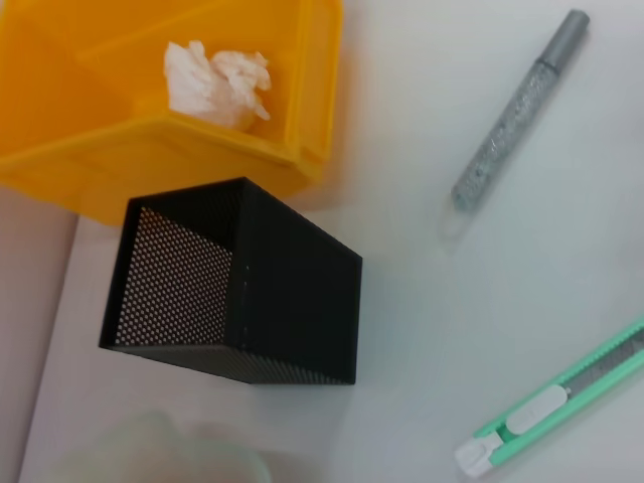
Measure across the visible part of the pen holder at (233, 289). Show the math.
True span ≈ 12.6 cm
Edge pixels: (119, 253), (359, 304)
Apparent span = √((359 - 119)² + (304 - 253)²) = 245 px
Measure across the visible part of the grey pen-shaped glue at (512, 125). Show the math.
True span ≈ 1.5 cm
Edge pixels: (500, 118), (525, 133)
Apparent span = √((525 - 500)² + (133 - 118)²) = 29 px
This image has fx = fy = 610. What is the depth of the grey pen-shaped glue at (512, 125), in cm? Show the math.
Distance from the camera = focal length × true span / apparent span = 610 × 1.5 / 29 = 31.6 cm
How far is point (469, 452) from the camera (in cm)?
26.8
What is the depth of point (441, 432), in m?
0.288
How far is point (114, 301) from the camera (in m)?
0.278
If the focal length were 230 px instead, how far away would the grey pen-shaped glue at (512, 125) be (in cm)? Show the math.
Distance from the camera = focal length × true span / apparent span = 230 × 1.5 / 29 = 11.9 cm
